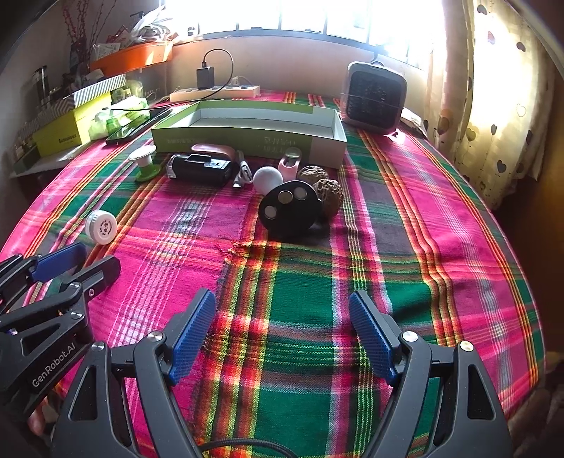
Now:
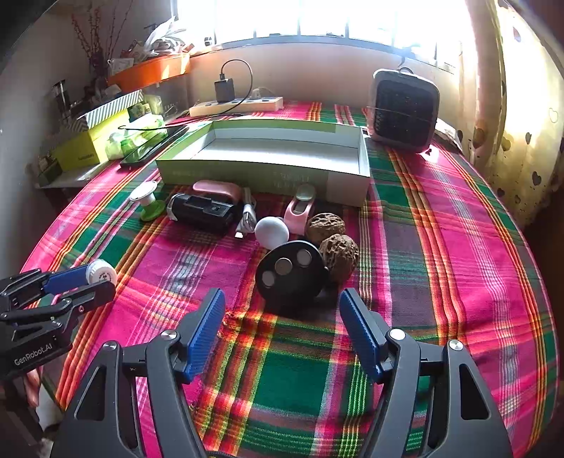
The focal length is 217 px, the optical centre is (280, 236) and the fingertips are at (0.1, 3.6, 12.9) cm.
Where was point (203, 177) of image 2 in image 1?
[198, 142]
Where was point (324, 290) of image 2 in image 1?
[316, 223]
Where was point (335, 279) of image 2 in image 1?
[326, 213]
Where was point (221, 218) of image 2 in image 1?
[221, 171]
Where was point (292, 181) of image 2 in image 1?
[280, 146]
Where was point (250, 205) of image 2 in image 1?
[246, 162]
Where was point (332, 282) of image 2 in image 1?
[322, 217]
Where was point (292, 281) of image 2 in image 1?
[291, 214]
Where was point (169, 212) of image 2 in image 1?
[169, 170]
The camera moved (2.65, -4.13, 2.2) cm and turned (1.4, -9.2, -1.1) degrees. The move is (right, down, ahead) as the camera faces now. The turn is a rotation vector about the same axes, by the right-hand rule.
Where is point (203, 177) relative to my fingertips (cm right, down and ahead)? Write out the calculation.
Match in image 1: (198, 142)
Lens distortion: too large to triangulate
Depth ≈ 22.1 cm
Right of the camera ≈ -8.5 cm
Down from the camera ≈ -6.5 cm
From the fingertips = (right, down, depth) − fingertips = (-8.5, -6.5, 22.1) − (0.1, 3.6, 12.9) = (-8.6, -10.1, 9.2) cm
Between the fingers? no
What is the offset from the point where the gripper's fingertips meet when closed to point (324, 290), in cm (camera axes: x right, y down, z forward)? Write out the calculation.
Match in image 1: (316, 223)
Lens distortion: small
Corrected for the turn = (316, 223) rotated by (-1.4, 9.2, 1.1) degrees = (353, 229)
Parallax in y = 229 − 290 = -61 px
Pixels from centre = 229 − 236 = -7 px
Depth = (focal length × move down − pixels from centre × move ahead) ÷ parallax = (217 × (-4.13) − (-7) × 2.2) ÷ (-61) = (-896.21 − (-15.4)) ÷ (-61) = -880.81 ÷ (-61) = 14.4 cm
Right of the camera = (x − centre x) × depth ÷ focal length = (324 − 280) × 14.4 ÷ 217 = 2.9 cm
Down from the camera = (y − centre y) × depth ÷ focal length = (290 − 236) × 14.4 ÷ 217 = 3.6 cm
From the fingertips = (right, down, depth) − fingertips = (2.9, 3.6, 14.4) − (0.1, 3.6, 12.9) = (2.8, 0.0, 1.5) cm
Between the fingers? maybe
